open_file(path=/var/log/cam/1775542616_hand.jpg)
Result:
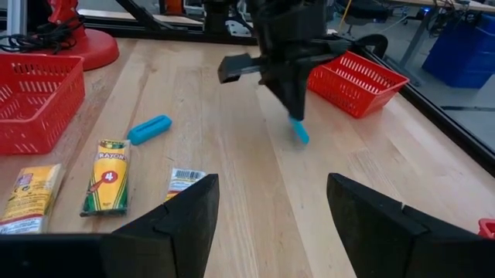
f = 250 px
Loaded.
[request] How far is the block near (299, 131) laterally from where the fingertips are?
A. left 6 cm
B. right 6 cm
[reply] B
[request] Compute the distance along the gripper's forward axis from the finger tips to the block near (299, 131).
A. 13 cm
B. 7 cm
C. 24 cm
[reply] C
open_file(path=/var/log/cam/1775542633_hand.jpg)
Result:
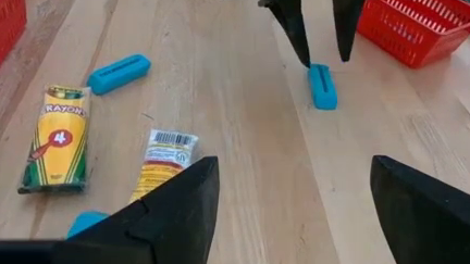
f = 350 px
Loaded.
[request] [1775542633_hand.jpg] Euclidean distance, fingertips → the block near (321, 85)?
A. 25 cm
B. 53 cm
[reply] A
